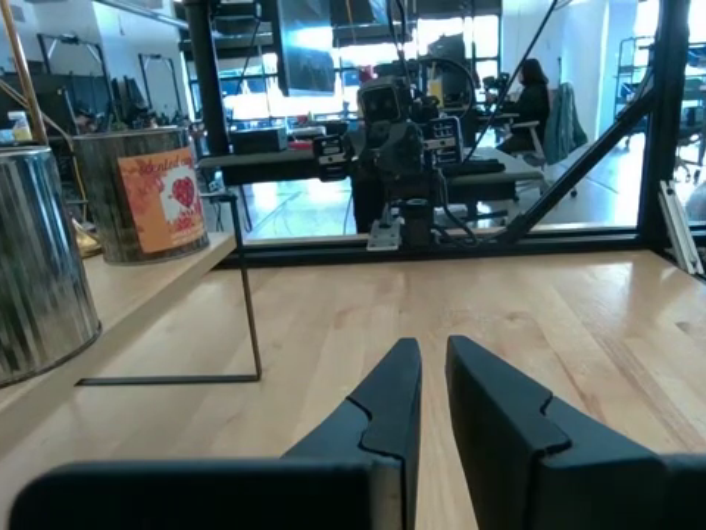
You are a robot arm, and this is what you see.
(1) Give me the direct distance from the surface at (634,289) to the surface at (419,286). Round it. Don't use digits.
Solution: Twenty-seven centimetres
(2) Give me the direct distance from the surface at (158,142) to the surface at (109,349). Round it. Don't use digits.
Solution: Fifteen centimetres
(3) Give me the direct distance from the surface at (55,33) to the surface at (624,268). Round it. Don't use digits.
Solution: Four hundred eighty centimetres
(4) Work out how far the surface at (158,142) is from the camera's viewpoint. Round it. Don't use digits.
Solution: Thirty-two centimetres
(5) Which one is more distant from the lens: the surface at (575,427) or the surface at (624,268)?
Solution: The surface at (624,268)
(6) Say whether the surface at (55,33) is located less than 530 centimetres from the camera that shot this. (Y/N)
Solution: Y
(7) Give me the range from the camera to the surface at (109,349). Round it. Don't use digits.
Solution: Twenty-four centimetres
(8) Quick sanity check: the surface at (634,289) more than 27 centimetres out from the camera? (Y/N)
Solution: Y
